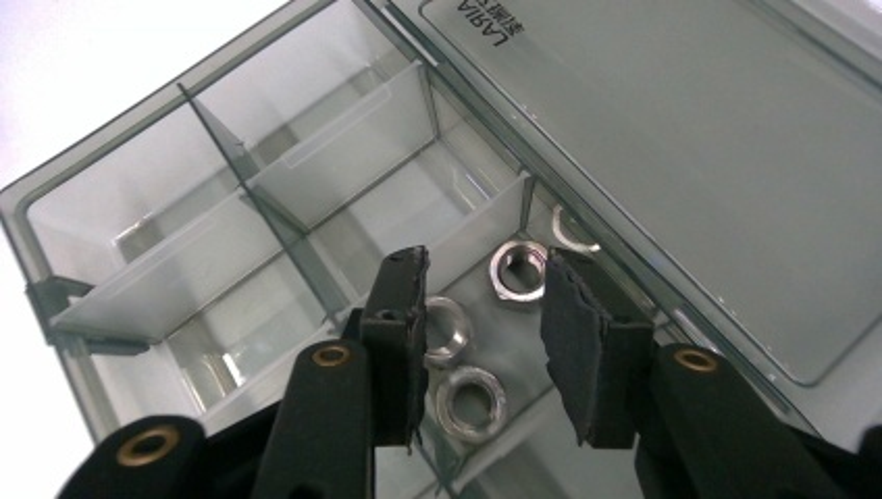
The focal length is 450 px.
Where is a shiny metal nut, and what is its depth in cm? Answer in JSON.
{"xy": [467, 377], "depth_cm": 13.9}
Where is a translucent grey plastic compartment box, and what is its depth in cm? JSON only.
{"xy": [656, 129], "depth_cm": 16.1}
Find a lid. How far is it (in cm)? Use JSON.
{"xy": [699, 104], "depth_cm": 16.1}
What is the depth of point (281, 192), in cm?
13.7
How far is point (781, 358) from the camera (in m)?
0.134
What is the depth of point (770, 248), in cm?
14.4
